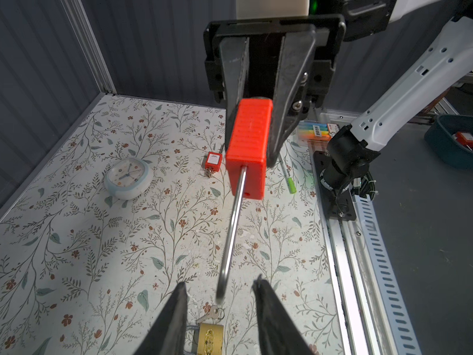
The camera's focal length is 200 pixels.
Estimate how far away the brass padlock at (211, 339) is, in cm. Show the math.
Actual span ≈ 4.0 cm
Opposite edges: (198, 338), (223, 340)
Span in pixels = √((223 - 198)² + (340 - 338)²) = 25 px
Distance from the camera = focal length · actual span / span in pixels = 200 · 4.0 / 25 = 32.0 cm
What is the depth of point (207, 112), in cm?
67.8
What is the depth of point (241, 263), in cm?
40.2
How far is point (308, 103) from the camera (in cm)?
16.5
